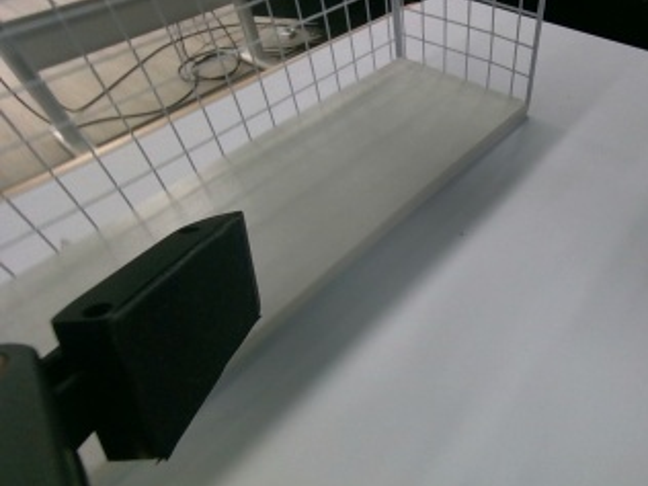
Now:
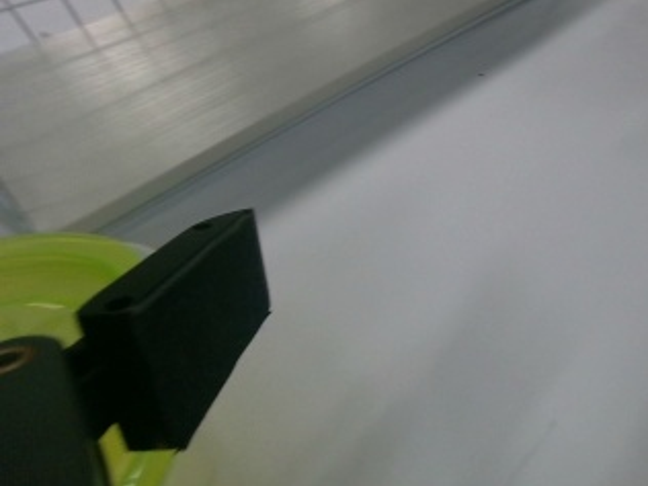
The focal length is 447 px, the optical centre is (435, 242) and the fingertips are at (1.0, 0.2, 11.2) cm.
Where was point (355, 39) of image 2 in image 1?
[367, 202]
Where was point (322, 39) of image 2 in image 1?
[342, 201]
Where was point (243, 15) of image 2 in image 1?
[271, 181]
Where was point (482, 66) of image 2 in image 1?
[461, 225]
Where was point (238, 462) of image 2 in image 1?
out of view
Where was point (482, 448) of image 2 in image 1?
out of view
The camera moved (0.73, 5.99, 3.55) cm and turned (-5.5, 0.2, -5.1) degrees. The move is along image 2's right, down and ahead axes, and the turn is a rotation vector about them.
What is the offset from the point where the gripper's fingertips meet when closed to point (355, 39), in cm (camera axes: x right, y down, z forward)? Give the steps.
In image 1: (367, 202)
Lens distortion: small
Without the rotation = (367, 202) rotated by (5.5, -0.2, 5.1) degrees = (370, 152)
Shift in y = 152 - 39 = 113 px
Pixels from centre = 152 - 242 = -90 px
Depth = (focal length × move down - pixels from centre × move ahead) / shift = (447 × 5.99 - (-90) × 3.55) / 113 = (2677.53 - (-319.5)) / 113 = 2997.03 / 113 = 26.5 cm
Right of the camera = (x - centre x) × depth / focal length = (355 - 435) × 26.5 / 447 = -4.7 cm
Down from the camera = (y - centre y) × depth / focal length = (39 - 242) × 26.5 / 447 = -12.0 cm
Offset = (right, down, depth) - fingertips = (-4.7, -12.0, 26.5) - (1.0, 0.2, 11.2) = (-5.7, -12.2, 15.3) cm
Would closing now pinch that exact spot? no
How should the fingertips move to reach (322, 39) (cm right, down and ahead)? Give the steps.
In image 1: (342, 201)
Lens distortion: small
Without the rotation = (342, 201) rotated by (5.5, -0.2, 5.1) degrees = (345, 149)
Shift in y = 149 - 39 = 110 px
Pixels from centre = 149 - 242 = -93 px
Depth = (focal length × move down - pixels from centre × move ahead) / shift = (447 × 5.99 - (-93) × 3.55) / 110 = (2677.53 - (-330.15)) / 110 = 3007.68 / 110 = 27.3 cm
Right of the camera = (x - centre x) × depth / focal length = (322 - 435) × 27.3 / 447 = -6.9 cm
Down from the camera = (y - centre y) × depth / focal length = (39 - 242) × 27.3 / 447 = -12.4 cm
Offset = (right, down, depth) - fingertips = (-6.9, -12.4, 27.3) - (1.0, 0.2, 11.2) = (-7.9, -12.6, 16.1) cm
Would closing now pinch that exact spot? no
